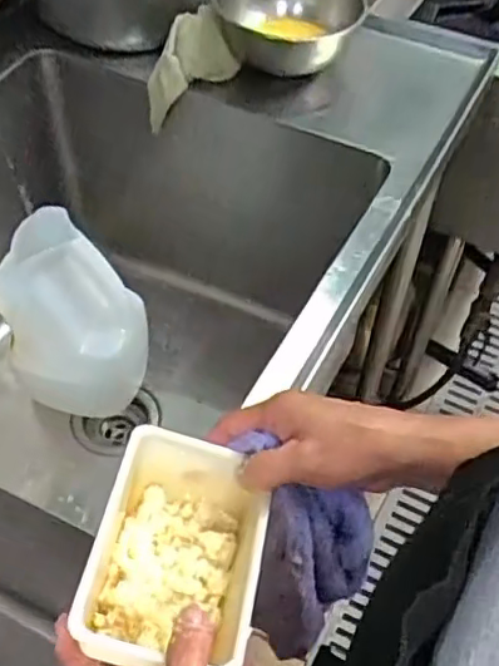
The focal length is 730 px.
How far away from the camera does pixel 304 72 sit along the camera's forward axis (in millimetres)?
896

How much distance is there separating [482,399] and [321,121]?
965mm

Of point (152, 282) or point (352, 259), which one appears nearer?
point (352, 259)

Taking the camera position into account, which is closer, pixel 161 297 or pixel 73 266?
pixel 73 266

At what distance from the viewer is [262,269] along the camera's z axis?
96.5 cm

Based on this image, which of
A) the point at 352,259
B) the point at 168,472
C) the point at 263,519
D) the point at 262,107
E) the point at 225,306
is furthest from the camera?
the point at 225,306

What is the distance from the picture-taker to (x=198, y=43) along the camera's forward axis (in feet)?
2.868

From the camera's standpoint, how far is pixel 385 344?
147.0 centimetres

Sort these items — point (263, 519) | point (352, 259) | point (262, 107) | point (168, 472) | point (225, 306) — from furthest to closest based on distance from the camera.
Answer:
point (225, 306) > point (262, 107) > point (352, 259) > point (168, 472) > point (263, 519)

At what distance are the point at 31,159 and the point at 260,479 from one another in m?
0.719

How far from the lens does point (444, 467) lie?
412mm

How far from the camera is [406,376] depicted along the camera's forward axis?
5.080 ft

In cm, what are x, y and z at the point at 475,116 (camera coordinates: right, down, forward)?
(28.2, -26.4, 96.8)

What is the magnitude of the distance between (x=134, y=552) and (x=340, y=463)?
0.439 ft

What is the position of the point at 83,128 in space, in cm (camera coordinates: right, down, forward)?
(-20.7, -24.8, 95.1)

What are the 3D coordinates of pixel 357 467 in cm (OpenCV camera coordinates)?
(6.1, 7.7, 40.8)

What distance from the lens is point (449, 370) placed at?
5.142 ft

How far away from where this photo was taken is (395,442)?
411 mm

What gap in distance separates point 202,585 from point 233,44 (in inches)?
25.66

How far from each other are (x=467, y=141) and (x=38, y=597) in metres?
0.784

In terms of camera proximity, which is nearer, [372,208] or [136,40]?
[372,208]

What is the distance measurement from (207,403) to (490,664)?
2.503 ft

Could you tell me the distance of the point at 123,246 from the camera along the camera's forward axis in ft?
3.522
